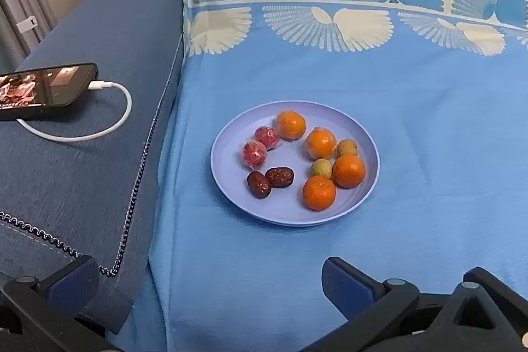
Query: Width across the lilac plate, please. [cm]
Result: roughly 19.9 centimetres
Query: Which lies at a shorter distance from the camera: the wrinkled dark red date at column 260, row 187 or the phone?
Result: the phone
